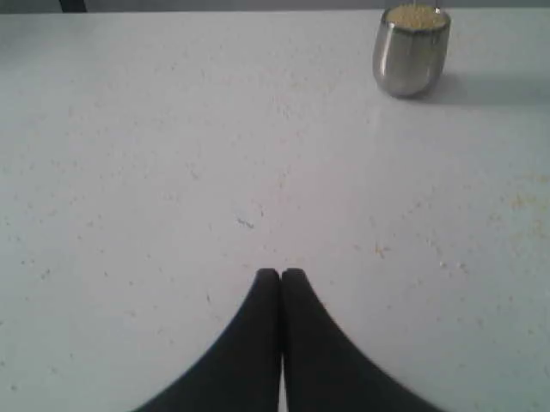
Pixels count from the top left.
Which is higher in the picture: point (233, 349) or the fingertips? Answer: The fingertips
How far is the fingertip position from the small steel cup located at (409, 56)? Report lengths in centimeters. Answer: Approx. 37.2cm
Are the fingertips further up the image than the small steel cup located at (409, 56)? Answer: No
